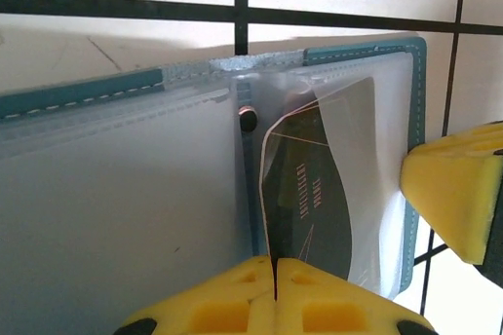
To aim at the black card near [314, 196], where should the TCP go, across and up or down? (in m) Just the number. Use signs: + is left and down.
(-0.011, -0.010)

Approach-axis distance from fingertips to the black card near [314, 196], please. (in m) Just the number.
0.020

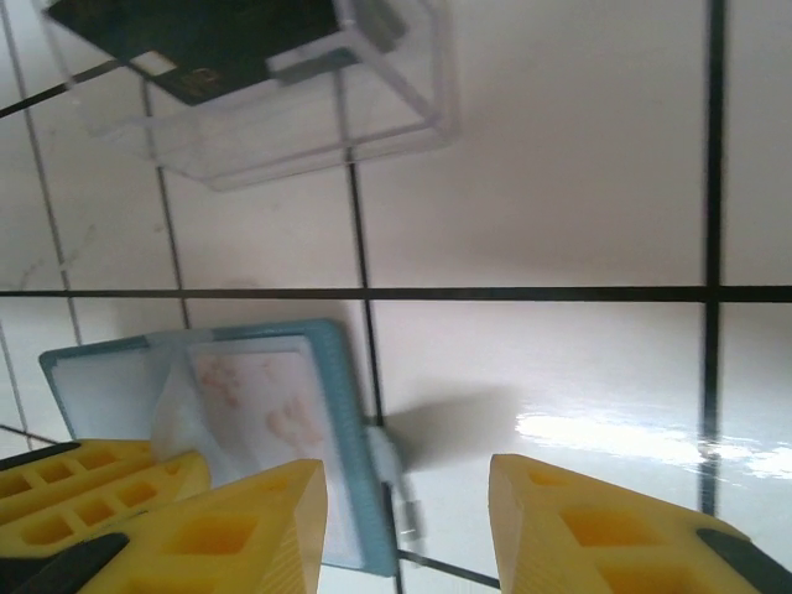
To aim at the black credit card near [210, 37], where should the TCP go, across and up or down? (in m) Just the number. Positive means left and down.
(+0.054, -0.078)

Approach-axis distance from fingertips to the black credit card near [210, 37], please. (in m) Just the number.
0.086

